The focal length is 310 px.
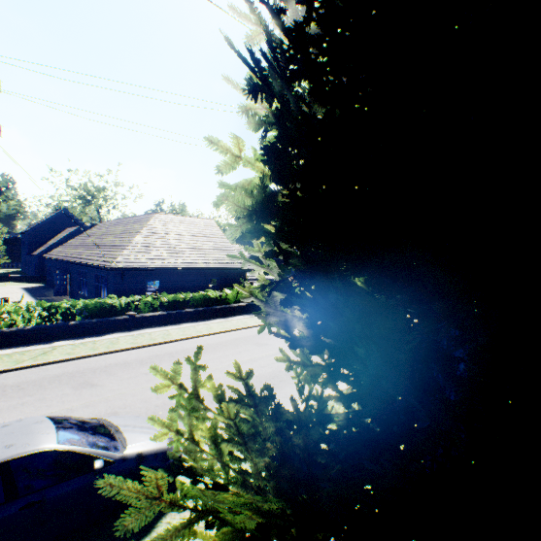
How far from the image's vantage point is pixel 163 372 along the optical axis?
9.70 feet

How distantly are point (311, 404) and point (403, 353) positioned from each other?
94.0 inches

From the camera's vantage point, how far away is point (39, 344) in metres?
14.2

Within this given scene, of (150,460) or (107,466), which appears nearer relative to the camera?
(107,466)

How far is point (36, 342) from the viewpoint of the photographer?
14.5 meters

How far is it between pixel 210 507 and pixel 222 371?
10.3 metres

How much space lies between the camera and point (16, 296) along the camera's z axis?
1103 inches

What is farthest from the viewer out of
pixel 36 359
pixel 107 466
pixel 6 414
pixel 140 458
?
pixel 36 359

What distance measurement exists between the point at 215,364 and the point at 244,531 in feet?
35.7

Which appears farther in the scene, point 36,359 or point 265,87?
point 36,359

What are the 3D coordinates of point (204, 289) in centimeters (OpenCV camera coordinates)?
(-519, 156, 2434)

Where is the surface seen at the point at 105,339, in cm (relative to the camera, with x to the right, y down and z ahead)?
(-822, 345, 1534)

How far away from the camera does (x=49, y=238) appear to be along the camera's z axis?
5164 centimetres

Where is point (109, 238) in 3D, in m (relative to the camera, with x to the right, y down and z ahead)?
(-14.13, -2.77, 27.17)

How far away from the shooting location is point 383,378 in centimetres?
342

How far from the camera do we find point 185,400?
287 centimetres

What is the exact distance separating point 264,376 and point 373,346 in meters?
9.98

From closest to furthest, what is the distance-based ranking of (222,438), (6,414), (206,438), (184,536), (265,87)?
(265,87), (184,536), (222,438), (206,438), (6,414)

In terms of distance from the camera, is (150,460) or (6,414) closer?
(150,460)

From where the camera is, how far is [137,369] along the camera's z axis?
1186 centimetres

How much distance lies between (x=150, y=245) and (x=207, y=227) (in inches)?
274

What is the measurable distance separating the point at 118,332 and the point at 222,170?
16.0 meters

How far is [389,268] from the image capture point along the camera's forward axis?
2.35 metres
